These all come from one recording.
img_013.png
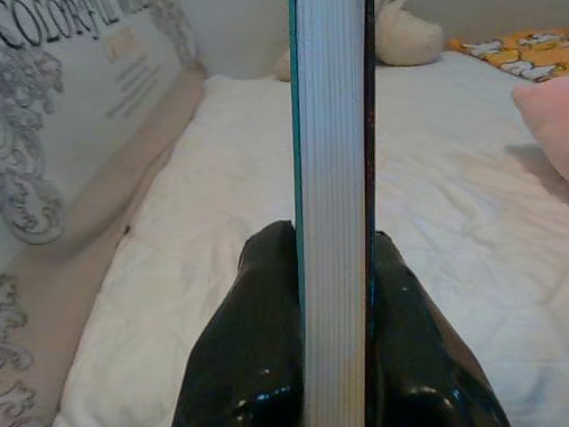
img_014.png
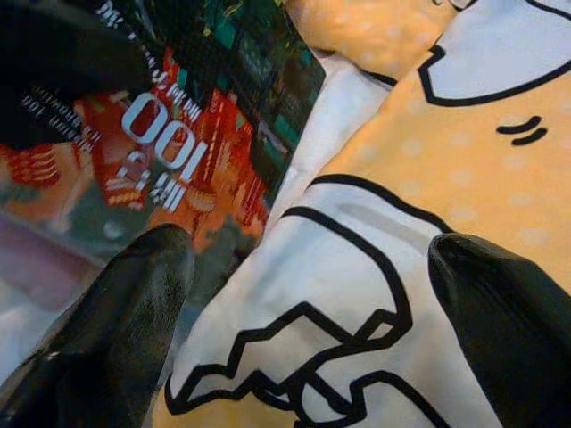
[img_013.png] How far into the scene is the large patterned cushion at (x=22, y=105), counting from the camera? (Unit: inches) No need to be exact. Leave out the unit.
20

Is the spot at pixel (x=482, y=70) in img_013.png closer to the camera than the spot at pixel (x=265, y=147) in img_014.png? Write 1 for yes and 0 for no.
0

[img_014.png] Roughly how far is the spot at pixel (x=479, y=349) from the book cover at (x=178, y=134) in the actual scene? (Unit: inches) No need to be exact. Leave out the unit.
6

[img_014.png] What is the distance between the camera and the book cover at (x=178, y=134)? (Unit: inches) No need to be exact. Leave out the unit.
7

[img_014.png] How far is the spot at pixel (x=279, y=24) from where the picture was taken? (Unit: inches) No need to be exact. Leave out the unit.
10

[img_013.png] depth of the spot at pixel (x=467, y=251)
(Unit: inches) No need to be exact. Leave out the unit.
20

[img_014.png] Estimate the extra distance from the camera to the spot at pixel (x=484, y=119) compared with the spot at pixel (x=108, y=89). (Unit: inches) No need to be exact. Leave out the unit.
2

